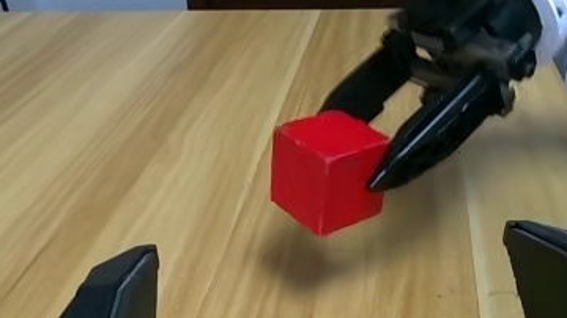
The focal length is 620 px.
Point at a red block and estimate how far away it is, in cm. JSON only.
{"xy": [325, 156], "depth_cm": 26.6}
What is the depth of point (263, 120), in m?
0.492
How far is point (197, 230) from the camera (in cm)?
37.7
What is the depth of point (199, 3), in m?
2.013
